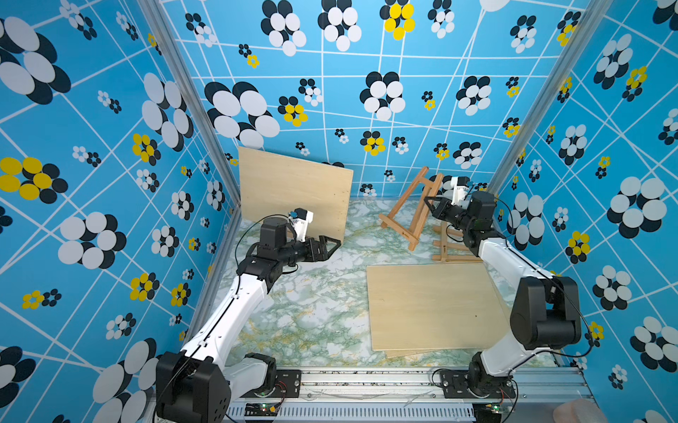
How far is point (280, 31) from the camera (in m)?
0.765
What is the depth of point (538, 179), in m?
0.954
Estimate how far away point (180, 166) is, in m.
0.856
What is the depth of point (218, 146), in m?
1.030
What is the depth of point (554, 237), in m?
0.871
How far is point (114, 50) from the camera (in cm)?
62.5
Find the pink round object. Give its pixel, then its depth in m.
(575, 412), 0.696 m
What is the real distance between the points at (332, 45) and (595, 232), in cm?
93.4
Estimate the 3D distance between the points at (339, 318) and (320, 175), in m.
0.498
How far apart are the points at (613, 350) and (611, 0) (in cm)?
91.0
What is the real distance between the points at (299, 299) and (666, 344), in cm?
93.9
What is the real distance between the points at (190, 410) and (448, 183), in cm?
80.3
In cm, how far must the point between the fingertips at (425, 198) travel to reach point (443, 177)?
8.9
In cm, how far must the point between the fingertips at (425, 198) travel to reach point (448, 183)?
9.7
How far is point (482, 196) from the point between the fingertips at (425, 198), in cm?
20.5
